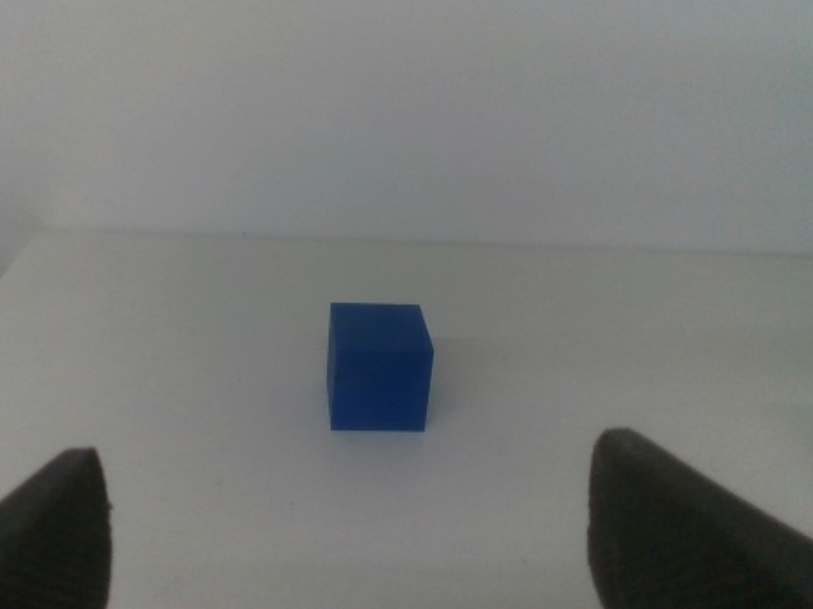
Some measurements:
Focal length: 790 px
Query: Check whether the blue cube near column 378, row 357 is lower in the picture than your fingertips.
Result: No
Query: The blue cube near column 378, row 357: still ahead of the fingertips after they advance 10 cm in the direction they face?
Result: Yes
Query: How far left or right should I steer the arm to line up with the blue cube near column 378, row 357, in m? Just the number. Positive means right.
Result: 0.020
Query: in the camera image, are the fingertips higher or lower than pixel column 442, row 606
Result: Higher
